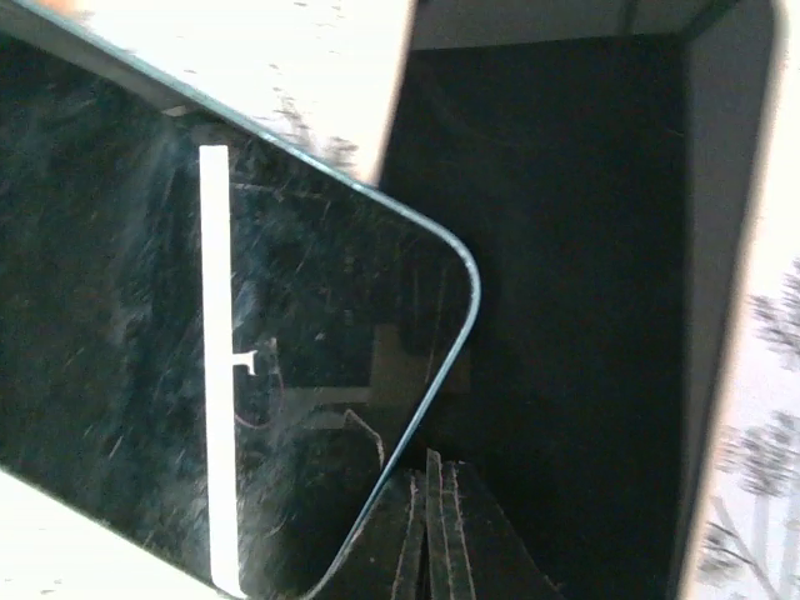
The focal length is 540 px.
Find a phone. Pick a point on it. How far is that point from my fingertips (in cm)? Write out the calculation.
Where the fingertips would meet: at (436, 495), depth ≈ 9.5 cm
Phone: at (186, 313), depth ≈ 10.2 cm
Forward = object depth − fingertip depth = 10.2 − 9.5 = 0.7 cm
Right of the fingertips ≈ -4.8 cm
Down from the fingertips ≈ -3.2 cm
Total distance = √(forward² + right² + down²) = √(0.7² + (-4.8)² + (-3.2)²) = 5.8 cm
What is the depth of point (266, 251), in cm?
10.3
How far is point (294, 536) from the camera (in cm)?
10.5
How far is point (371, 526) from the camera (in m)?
0.069
